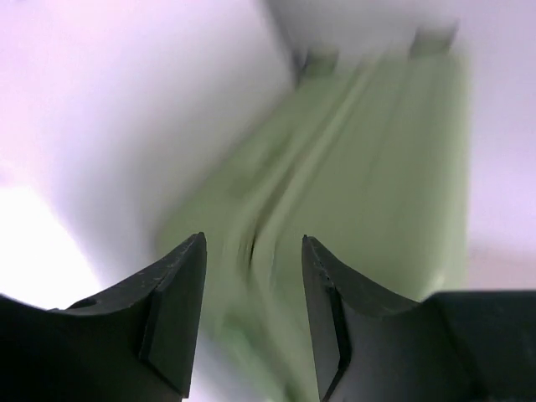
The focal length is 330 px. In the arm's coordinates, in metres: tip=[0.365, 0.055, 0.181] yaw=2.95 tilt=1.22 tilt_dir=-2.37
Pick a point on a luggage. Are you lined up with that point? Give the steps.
Luggage: at (352, 184)
Spot straight below the gripper: (62, 229)
Offset right in the picture ≈ 0.173 m
Offset up in the picture ≈ 0.036 m
Picture right, in the arm's axes = (cos(yaw), sin(yaw)) = (cos(2.95), sin(2.95)) = (-0.982, 0.190)
Picture up, in the arm's axes = (-sin(yaw), cos(yaw)) = (-0.190, -0.982)
Move = offset right · picture right + offset up · picture up = 0.173 · (-0.982, 0.190) + 0.036 · (-0.190, -0.982) = (-0.177, -0.002) m
Target = tip + move = (0.365, 0.055) + (-0.177, -0.002) = (0.188, 0.053) m
Distance to move = √((-0.177)² + (-0.002)²) = 0.177 m
Lined up (within 0.02 m)? 0.177 ≥ 0.02, so no
